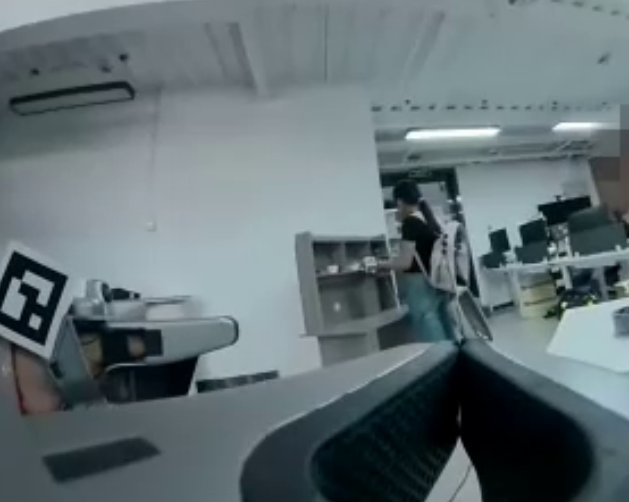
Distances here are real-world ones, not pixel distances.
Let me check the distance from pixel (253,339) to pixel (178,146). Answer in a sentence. The real-world distance between pixel (253,339) and pixel (178,146) is approximately 1.76 meters.
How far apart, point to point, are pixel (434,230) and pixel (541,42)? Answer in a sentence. A string stretched from pixel (434,230) to pixel (541,42) would measure 2.25 meters.
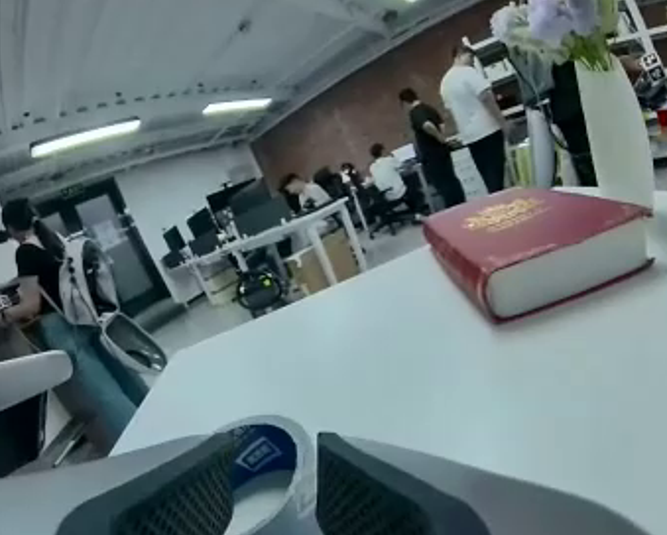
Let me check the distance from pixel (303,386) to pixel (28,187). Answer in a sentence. The real-world distance between pixel (303,386) and pixel (28,187) is approximately 4.82 meters.
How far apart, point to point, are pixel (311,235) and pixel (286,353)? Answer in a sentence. A string stretched from pixel (311,235) to pixel (286,353) would measure 2.07 meters.
